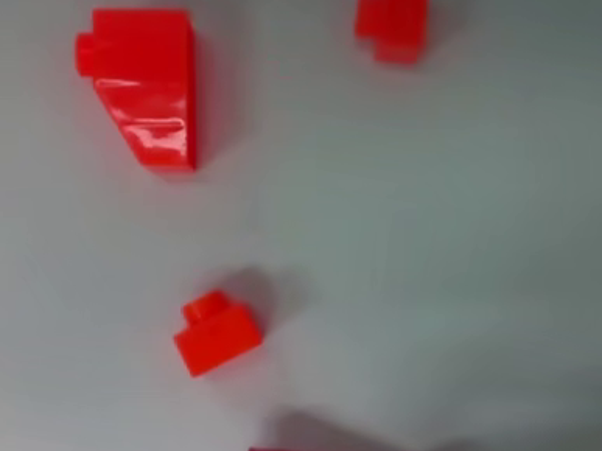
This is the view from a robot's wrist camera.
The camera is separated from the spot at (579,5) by 20.4 cm.
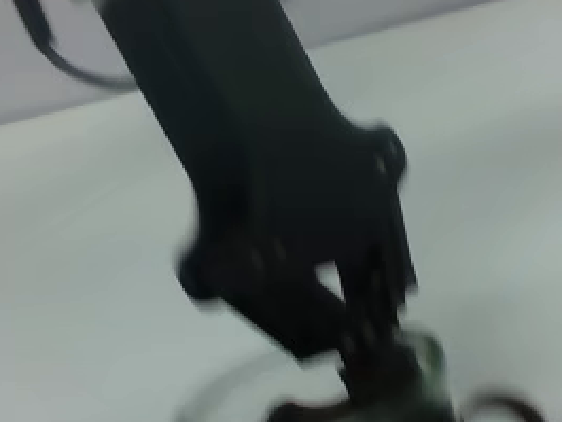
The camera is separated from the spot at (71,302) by 61.1 cm.
